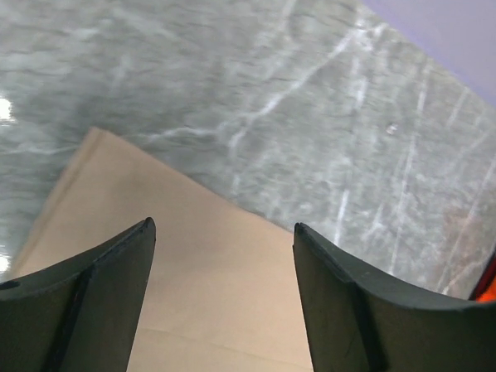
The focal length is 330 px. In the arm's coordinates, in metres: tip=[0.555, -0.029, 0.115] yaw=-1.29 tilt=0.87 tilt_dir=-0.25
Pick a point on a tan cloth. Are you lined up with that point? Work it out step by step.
Tan cloth: at (221, 321)
Spot straight below the gripper: (158, 195)
Gap right in the image ≈ 0.053 m
Gap up in the image ≈ -0.115 m
Image right, in the arm's axes = (cos(yaw), sin(yaw)) = (cos(-1.29), sin(-1.29)) = (0.277, -0.961)
Image up, in the arm's axes = (-sin(yaw), cos(yaw)) = (0.961, 0.277)
Move = gap right × image right + gap up × image up = 0.053 × (0.277, -0.961) + (-0.115) × (0.961, 0.277) = (-0.096, -0.083) m
New position = tip + move = (0.555, -0.029) + (-0.096, -0.083) = (0.459, -0.112) m
Length of the move = √((-0.096)² + (-0.083)²) = 0.127 m
Lined up (within 0.02 m)? 0.127 ≥ 0.02, so no
